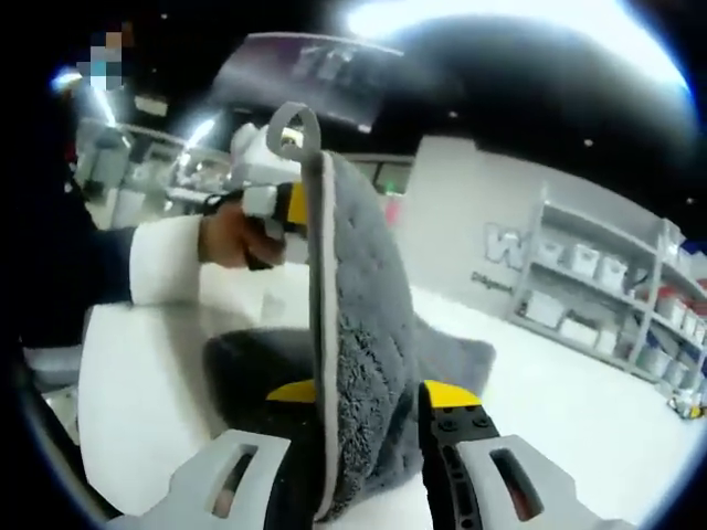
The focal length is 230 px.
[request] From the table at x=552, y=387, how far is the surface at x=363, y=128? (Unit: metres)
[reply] 0.738
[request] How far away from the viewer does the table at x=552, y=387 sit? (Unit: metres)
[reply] 0.293
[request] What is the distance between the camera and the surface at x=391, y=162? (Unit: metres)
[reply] 3.789
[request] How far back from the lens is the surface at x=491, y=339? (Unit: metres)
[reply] 0.532
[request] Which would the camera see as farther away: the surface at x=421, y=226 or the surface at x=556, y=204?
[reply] surface at x=421, y=226
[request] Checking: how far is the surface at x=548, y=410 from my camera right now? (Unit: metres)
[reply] 0.213
